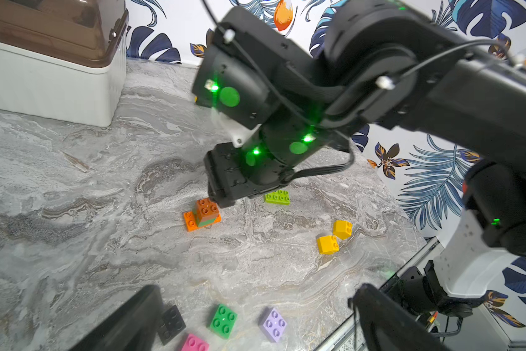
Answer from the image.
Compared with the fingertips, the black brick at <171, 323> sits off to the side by 12cm left.
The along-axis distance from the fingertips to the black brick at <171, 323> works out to 11cm.
